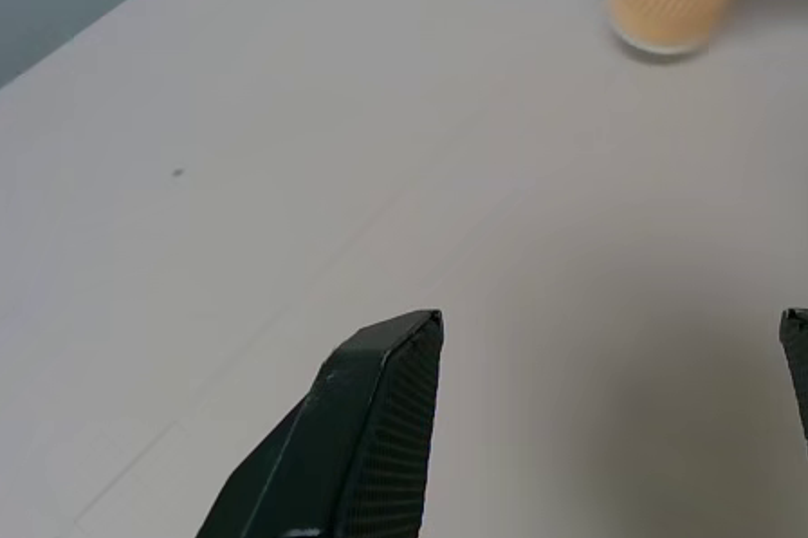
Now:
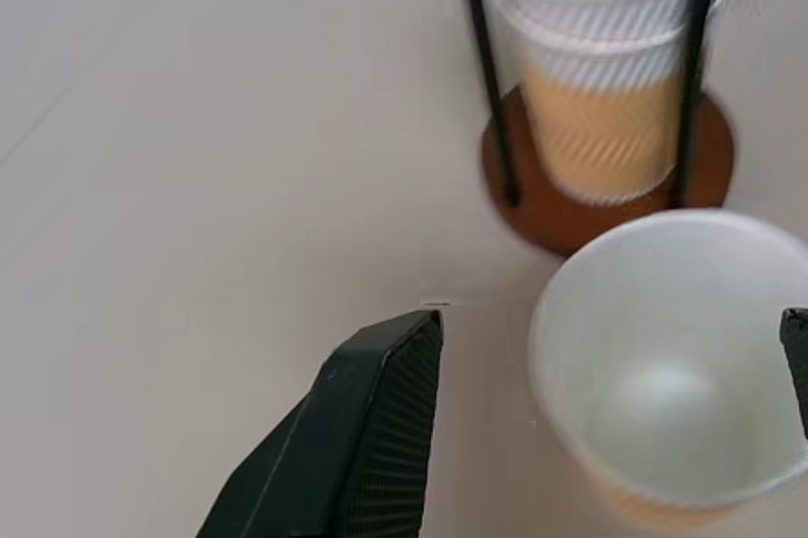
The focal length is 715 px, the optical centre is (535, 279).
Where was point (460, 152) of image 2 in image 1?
out of view
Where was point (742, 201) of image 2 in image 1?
out of view
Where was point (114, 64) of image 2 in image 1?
[471, 148]
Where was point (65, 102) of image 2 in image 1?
[421, 179]
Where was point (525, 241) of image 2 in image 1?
out of view
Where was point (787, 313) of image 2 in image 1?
on the gripper
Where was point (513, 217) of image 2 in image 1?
out of view
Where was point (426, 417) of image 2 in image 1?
on the gripper
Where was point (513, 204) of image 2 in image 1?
out of view
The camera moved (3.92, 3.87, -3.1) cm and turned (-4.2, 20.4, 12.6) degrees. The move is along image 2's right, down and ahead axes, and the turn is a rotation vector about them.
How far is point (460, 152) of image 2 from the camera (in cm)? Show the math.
Match in image 1: out of view, so can't triangulate
Depth ≈ 30.6 cm
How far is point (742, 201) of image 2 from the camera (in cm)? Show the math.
Match in image 1: out of view, so can't triangulate
Depth ≈ 28.2 cm
